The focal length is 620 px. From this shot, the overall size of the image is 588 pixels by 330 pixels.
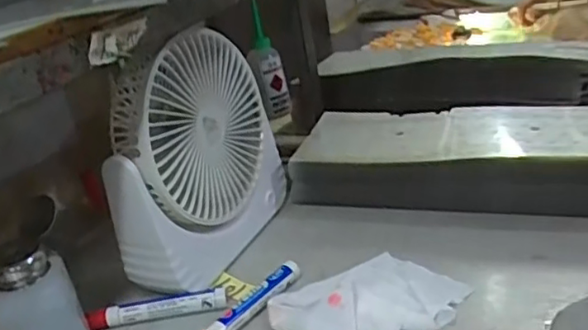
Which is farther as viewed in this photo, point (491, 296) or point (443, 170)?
point (443, 170)

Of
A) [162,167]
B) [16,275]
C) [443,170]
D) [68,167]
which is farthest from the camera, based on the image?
[68,167]

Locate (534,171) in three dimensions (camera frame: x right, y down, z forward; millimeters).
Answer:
(201, 5, 515)

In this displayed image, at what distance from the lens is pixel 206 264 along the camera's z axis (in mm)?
527

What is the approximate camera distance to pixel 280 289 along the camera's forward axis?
0.50 metres

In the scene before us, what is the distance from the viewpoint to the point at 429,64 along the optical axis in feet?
2.41

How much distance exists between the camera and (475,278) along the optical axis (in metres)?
0.48

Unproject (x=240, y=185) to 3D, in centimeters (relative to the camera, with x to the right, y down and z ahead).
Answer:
(-4.9, 1.9, 56.5)

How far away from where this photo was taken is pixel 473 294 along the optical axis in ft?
1.51

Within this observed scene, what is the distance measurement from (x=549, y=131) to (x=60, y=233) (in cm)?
50.4

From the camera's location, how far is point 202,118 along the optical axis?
1.713 feet

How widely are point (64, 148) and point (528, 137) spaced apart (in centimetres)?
50.9

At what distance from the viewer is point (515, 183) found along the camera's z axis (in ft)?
1.73

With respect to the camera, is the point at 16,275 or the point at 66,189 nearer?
the point at 16,275

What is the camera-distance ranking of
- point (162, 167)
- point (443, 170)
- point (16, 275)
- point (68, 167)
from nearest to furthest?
point (16, 275), point (162, 167), point (443, 170), point (68, 167)

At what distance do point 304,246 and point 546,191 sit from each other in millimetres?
219

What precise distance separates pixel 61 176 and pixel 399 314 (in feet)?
1.50

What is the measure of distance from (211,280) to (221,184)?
0.08 m

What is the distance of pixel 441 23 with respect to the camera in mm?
1322

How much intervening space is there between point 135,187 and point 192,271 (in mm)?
91

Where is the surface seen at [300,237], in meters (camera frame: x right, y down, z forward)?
(0.006, 0.070, 0.593)

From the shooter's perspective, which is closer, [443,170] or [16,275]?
[16,275]

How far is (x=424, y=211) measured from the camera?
0.58 m
